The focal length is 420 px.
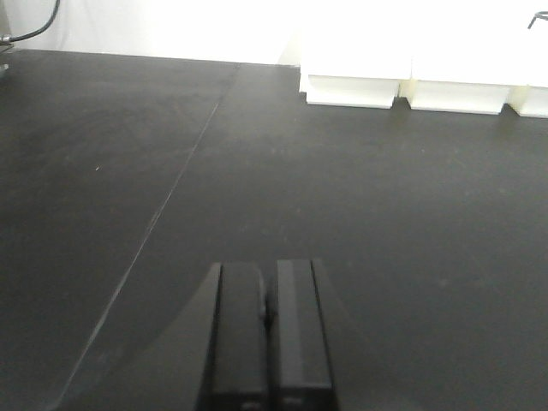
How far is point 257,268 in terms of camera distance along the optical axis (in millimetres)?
338

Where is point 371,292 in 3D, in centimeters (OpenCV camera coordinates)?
(7.9, 8.1, 32.0)

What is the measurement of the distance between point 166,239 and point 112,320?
9.0cm

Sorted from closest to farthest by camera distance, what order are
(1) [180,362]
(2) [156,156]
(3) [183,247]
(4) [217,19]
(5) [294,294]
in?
(1) [180,362]
(5) [294,294]
(3) [183,247]
(2) [156,156]
(4) [217,19]

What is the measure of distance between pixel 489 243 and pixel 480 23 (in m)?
0.528

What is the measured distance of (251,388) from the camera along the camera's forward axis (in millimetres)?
73

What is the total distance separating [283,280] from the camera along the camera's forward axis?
101 mm

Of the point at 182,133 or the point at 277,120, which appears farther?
the point at 277,120

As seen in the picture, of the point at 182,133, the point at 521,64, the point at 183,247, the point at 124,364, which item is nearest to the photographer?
the point at 124,364

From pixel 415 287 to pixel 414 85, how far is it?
37.8 cm

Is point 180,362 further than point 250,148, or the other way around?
point 250,148

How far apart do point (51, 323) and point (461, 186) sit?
40.2 centimetres

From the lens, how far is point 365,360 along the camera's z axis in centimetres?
7.5

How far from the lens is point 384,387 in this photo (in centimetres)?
6.8

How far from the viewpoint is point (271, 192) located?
1.419 ft

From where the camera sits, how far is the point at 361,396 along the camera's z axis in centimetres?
6.6

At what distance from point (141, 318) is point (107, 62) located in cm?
62.2

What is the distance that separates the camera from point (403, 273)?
1.113ft

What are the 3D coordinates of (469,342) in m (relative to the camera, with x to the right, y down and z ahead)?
(0.136, 0.106, 0.286)

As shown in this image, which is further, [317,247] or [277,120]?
[277,120]

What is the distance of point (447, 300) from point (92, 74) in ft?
2.135

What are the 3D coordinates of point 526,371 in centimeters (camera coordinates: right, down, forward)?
(16.4, 11.8, 27.0)

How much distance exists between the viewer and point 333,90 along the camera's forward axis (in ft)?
2.068
